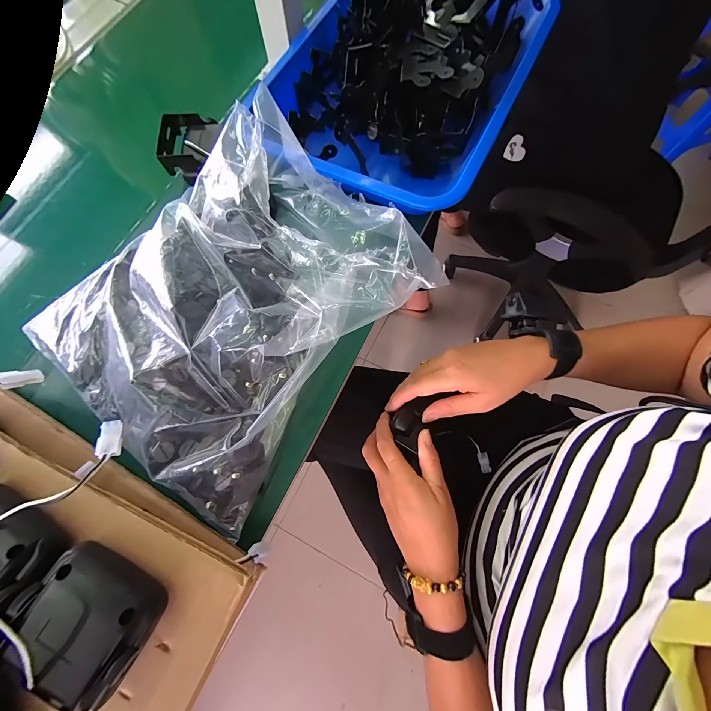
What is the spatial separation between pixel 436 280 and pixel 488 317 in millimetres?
942

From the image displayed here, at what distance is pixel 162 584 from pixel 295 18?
586mm

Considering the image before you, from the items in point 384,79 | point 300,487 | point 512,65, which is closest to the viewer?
point 384,79

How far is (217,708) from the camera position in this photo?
78.5 centimetres

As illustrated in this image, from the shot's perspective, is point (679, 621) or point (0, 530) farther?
point (0, 530)

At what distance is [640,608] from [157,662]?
281 millimetres

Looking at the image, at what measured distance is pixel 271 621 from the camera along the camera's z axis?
84.3cm

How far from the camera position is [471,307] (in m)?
1.125

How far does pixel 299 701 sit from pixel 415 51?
140.9 centimetres

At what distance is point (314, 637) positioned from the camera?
860 mm

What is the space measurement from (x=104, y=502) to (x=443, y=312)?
3.519 ft

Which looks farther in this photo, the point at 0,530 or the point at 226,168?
the point at 226,168

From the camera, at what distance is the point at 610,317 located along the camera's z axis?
1133 mm

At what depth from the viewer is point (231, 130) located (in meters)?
0.267

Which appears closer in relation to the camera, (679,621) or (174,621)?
(679,621)

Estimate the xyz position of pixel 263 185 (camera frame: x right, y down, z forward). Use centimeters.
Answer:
(-8.6, -16.0, 28.4)

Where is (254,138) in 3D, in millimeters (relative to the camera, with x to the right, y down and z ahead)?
(-92, -196, 273)

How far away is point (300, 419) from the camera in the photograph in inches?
11.06

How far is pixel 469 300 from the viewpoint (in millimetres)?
1130

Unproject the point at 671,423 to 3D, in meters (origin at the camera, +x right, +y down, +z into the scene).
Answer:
(0.203, 0.043, 0.194)

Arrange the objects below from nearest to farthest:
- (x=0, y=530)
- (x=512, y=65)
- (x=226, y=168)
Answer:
(x=0, y=530) < (x=226, y=168) < (x=512, y=65)

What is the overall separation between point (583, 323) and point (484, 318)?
16.58 inches

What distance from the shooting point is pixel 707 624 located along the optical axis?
13.4 cm
